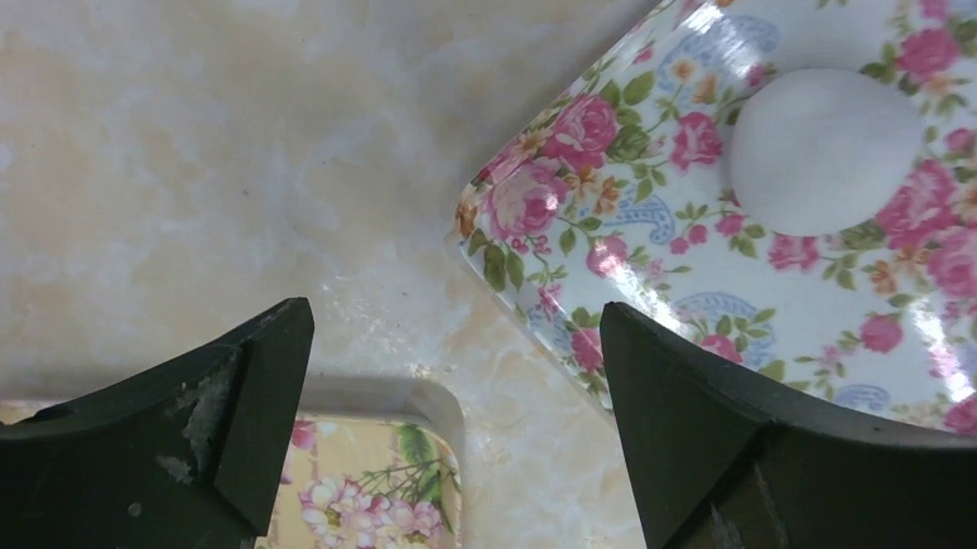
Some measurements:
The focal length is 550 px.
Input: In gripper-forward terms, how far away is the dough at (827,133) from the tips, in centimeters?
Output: about 5.0 cm
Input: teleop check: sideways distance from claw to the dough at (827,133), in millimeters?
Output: right 113 mm
